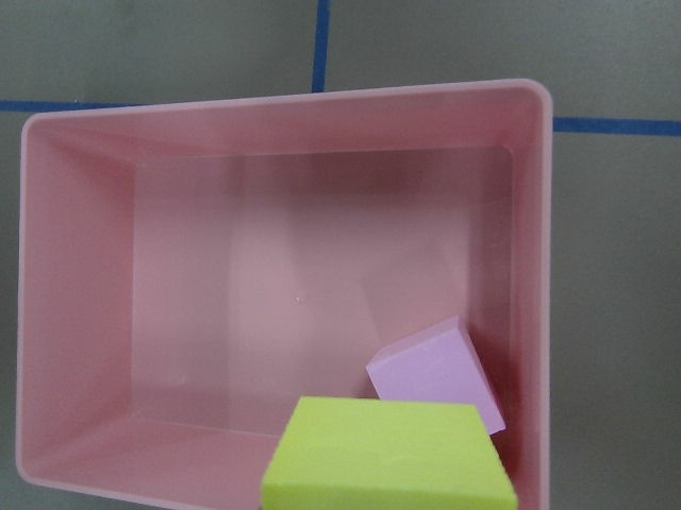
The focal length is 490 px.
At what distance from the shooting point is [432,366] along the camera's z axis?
0.936 feet

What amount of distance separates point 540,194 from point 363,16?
0.200 metres

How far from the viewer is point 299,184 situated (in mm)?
367

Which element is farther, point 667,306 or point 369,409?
point 667,306

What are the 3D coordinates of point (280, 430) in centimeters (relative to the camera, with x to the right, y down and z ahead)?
(-4.4, 13.2, 36.9)

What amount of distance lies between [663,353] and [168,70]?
41.0cm

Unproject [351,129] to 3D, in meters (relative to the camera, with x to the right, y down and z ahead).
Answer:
(0.008, -0.079, 0.308)

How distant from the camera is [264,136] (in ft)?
1.081

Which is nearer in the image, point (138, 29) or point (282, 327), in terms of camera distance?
point (282, 327)

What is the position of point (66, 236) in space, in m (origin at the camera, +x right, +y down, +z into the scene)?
(-0.193, -0.013, 0.349)

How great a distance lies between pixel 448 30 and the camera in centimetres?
34.1

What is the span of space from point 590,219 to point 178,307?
306 mm

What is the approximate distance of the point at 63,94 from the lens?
1.387 ft

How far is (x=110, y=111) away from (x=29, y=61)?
211 mm

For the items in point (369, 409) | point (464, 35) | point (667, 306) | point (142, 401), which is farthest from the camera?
point (142, 401)

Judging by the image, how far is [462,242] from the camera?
33.7cm

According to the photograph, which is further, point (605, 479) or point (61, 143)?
point (61, 143)

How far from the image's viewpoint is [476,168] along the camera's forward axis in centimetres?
33.5

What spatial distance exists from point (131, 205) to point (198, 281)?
86 millimetres

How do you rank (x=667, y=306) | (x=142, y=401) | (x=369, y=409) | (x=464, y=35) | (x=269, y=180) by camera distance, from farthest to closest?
(x=142, y=401) → (x=269, y=180) → (x=464, y=35) → (x=667, y=306) → (x=369, y=409)

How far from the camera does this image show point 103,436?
0.373 m

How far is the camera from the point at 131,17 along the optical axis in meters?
0.406

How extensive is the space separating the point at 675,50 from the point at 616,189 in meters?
0.093
